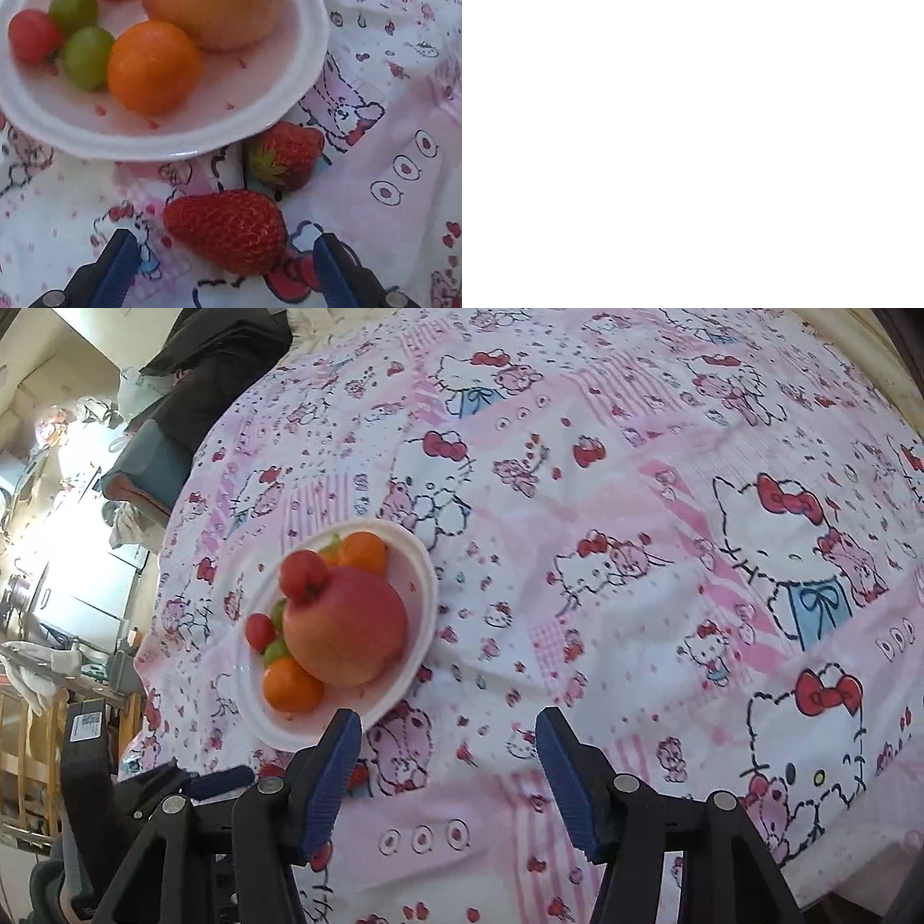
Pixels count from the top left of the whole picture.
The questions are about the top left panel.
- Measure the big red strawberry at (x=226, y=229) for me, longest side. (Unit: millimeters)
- 45 mm
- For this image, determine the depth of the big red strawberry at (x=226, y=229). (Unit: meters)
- 0.112 m
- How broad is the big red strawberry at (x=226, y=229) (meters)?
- 0.031 m
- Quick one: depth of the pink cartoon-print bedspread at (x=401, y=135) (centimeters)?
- 16.1 cm
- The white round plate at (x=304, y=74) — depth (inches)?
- 5.7 in
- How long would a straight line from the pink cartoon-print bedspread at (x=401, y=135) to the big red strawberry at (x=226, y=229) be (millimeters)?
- 120 mm
